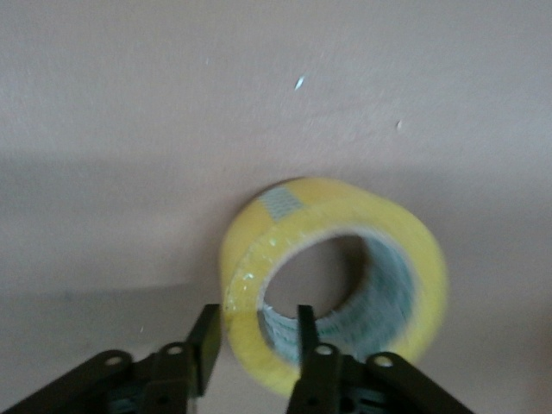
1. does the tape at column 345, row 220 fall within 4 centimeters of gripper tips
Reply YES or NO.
NO
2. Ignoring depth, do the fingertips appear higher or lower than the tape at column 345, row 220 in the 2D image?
lower
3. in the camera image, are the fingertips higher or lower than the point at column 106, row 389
higher
